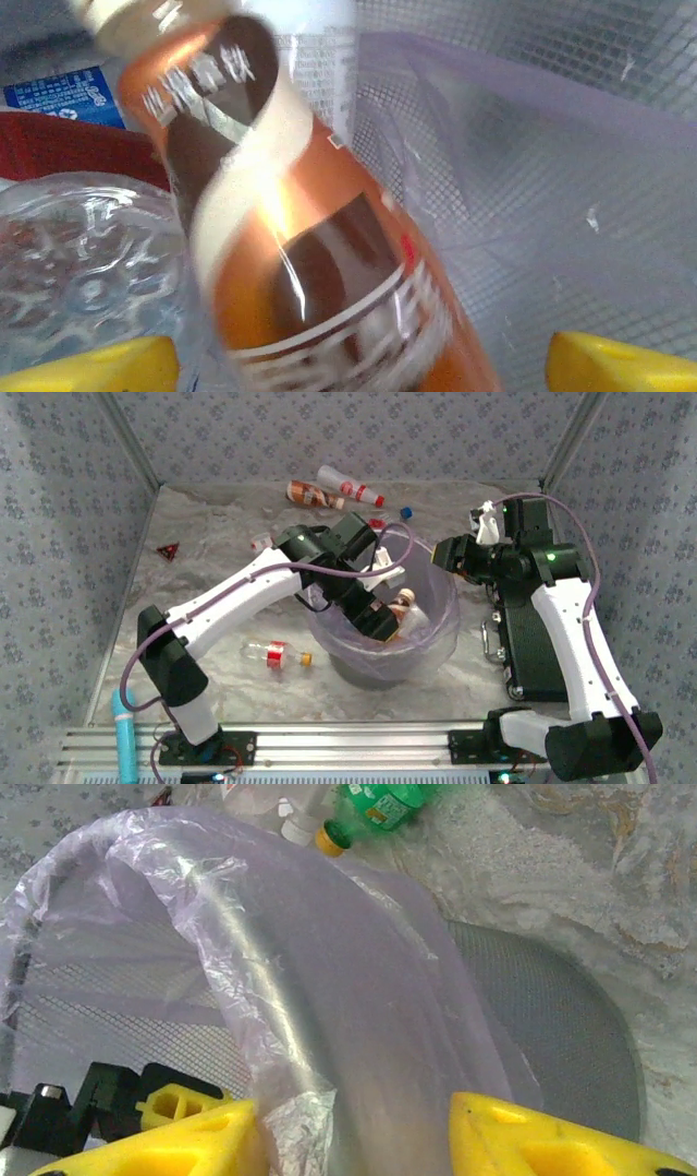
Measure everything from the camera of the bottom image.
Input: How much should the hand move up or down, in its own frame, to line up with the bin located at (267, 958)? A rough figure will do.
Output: up 1 in
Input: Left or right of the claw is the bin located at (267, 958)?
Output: left
